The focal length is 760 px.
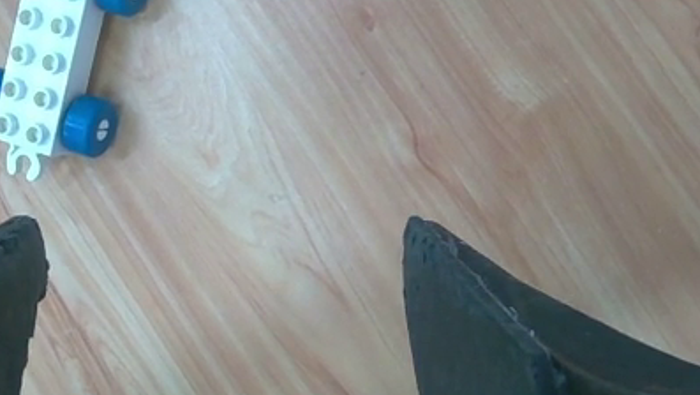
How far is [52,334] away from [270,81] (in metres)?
0.16

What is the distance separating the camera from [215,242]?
335 mm

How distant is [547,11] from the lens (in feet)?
0.99

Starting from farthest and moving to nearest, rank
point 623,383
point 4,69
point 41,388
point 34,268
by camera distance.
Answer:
point 41,388 > point 4,69 > point 34,268 > point 623,383

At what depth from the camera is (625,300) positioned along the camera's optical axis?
31.0 centimetres

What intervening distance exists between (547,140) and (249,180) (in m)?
0.12

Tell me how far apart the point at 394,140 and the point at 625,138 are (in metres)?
0.09

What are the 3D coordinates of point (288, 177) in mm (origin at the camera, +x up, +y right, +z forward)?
(9, -27, 326)

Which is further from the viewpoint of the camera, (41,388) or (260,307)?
(41,388)

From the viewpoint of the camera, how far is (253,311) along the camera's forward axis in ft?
1.10

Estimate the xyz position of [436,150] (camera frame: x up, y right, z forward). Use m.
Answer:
(0.019, 0.034, 0.314)

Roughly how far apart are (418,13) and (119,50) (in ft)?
0.44

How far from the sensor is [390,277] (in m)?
0.32

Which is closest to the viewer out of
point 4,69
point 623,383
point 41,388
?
point 623,383

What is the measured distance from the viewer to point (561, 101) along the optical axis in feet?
1.00

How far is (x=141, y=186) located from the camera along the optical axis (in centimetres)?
33.7

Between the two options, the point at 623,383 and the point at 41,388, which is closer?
the point at 623,383

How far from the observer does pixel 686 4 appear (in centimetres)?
29.4

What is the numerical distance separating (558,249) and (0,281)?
0.24 m

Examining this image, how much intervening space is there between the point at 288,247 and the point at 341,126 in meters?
0.06

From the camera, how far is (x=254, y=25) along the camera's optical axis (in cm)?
32.1

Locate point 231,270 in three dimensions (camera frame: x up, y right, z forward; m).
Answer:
(-0.032, -0.053, 0.335)
